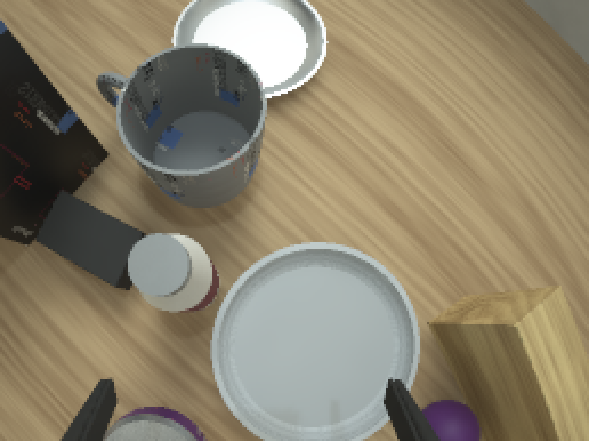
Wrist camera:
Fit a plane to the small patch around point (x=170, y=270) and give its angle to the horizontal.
1 deg
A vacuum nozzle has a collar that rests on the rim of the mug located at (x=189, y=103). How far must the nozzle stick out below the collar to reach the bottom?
4 inches
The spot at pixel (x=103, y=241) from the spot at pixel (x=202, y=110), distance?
5 inches
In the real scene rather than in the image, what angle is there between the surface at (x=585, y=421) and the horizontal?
0 deg
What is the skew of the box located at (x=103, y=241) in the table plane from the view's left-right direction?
26 deg
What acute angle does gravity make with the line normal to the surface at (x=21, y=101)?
90 deg
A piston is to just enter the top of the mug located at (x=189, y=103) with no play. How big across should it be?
4 inches
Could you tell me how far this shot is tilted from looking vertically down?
14 deg
